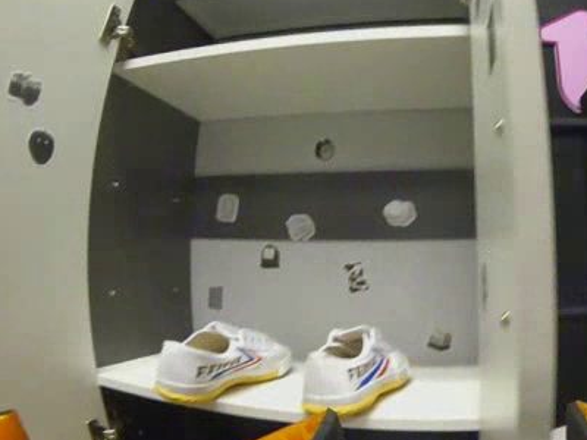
Operator: What's the camera's distance to the point at (396,156)?
Robot: About 73 centimetres.
Operator: Camera distance of the point at (505,44)?
Robot: About 17 centimetres.
Operator: Which is at less depth: the point at (515,69) or the point at (426,167)?
Robot: The point at (515,69).
Operator: What's the camera's distance to the point at (56,104)?
Robot: About 51 centimetres.
Operator: what is distance of the point at (316,100) to the camera
Robot: About 72 centimetres.
Operator: Compute the depth of the point at (540,330) in camera coordinates.
Robot: About 15 centimetres.
Operator: What distance is there between the point at (540,330) and the point at (515,69)?
Robot: About 12 centimetres.
